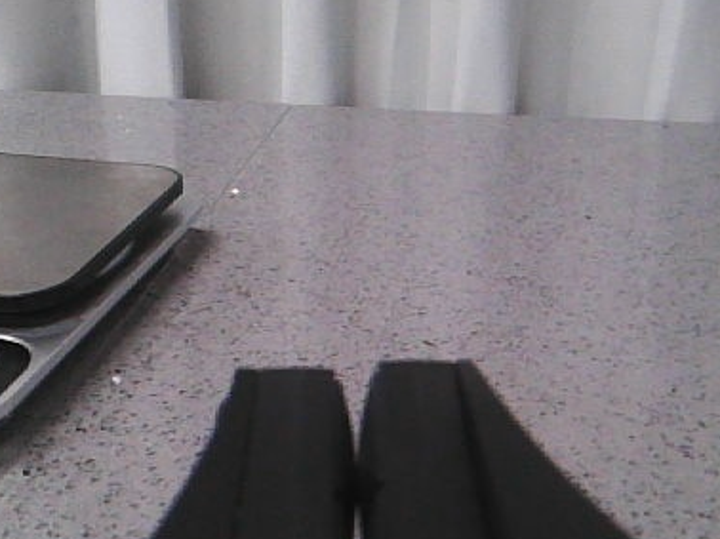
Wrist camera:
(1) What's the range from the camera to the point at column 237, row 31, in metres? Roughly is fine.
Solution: approximately 0.73 metres
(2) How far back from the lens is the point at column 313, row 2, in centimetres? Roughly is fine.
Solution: approximately 69 centimetres
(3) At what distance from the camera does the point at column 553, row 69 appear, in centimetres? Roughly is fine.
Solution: approximately 71 centimetres
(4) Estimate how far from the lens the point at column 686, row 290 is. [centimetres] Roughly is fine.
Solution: approximately 43 centimetres
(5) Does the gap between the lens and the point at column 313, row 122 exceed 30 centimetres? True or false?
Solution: true
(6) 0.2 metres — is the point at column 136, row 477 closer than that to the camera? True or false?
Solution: false
